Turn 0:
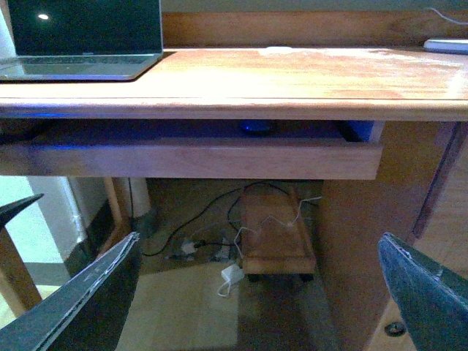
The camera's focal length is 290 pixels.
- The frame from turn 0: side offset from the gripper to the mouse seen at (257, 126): 0.023 meters right
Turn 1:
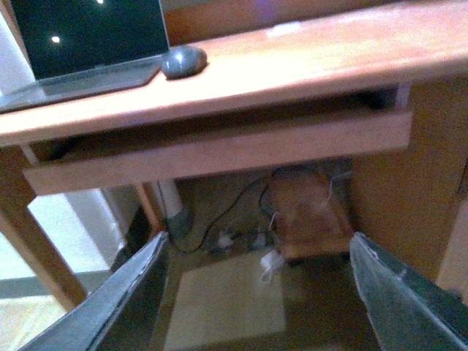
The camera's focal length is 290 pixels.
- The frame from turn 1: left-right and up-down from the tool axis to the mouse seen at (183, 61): 0.083 meters left, 0.006 meters up
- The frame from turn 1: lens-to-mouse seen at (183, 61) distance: 0.420 meters
